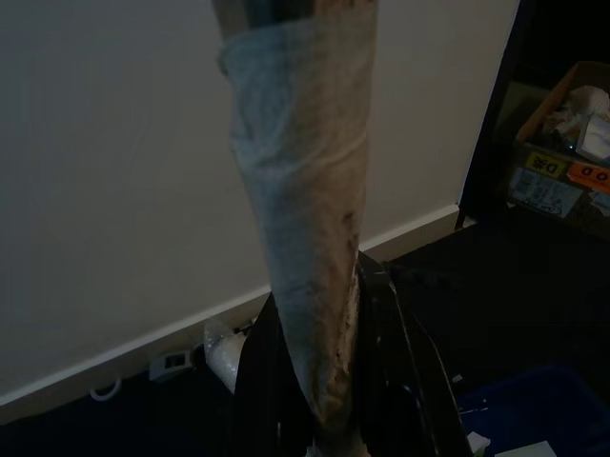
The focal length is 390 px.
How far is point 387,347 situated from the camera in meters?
0.066

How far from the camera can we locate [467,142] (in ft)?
2.493

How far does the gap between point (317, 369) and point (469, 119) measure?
0.757 metres

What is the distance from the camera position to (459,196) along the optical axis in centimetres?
86.5

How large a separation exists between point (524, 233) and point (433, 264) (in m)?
0.236

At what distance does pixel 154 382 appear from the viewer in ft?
2.398

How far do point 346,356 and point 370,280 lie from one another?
17 millimetres

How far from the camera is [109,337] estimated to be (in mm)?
674

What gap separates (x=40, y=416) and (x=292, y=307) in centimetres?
88.0

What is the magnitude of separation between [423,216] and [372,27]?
0.840m

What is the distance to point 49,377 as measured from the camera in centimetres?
67.5

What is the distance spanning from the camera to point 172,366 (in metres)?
0.732

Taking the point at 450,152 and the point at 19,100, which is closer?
the point at 19,100

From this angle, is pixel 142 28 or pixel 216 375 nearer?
pixel 142 28

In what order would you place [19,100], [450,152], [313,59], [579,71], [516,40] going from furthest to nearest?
1. [579,71]
2. [450,152]
3. [516,40]
4. [19,100]
5. [313,59]

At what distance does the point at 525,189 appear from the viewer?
36.27 inches

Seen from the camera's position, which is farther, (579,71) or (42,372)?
(579,71)

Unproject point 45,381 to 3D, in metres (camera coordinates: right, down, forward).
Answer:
(-0.453, 0.272, 0.674)

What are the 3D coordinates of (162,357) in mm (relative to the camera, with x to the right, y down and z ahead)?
(-275, 254, 741)

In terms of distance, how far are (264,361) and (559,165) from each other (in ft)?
3.147

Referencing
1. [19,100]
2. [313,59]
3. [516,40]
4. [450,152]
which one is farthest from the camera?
[450,152]

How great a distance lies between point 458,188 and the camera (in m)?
0.845

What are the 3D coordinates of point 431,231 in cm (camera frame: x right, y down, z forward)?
(28.3, 1.7, 89.0)
